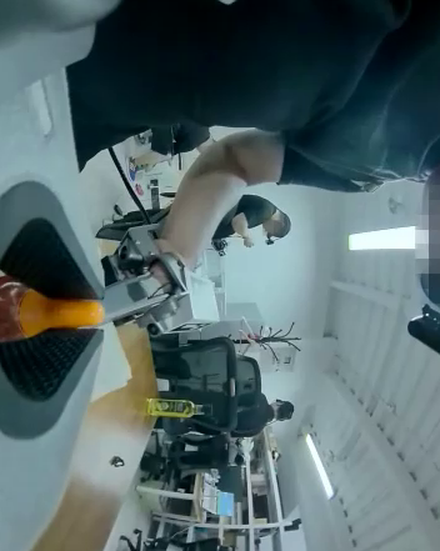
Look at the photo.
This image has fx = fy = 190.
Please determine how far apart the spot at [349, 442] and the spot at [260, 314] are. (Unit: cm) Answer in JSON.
{"result_cm": 237}

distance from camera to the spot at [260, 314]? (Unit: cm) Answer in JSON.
{"result_cm": 295}

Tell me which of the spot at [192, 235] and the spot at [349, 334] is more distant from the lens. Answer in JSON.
{"result": "spot at [349, 334]"}

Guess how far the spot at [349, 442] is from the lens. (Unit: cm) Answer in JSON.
{"result_cm": 177}

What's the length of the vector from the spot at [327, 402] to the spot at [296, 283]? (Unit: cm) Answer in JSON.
{"result_cm": 202}

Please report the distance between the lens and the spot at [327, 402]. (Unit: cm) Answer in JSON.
{"result_cm": 250}

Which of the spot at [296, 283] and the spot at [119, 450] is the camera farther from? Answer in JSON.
{"result": "spot at [296, 283]"}

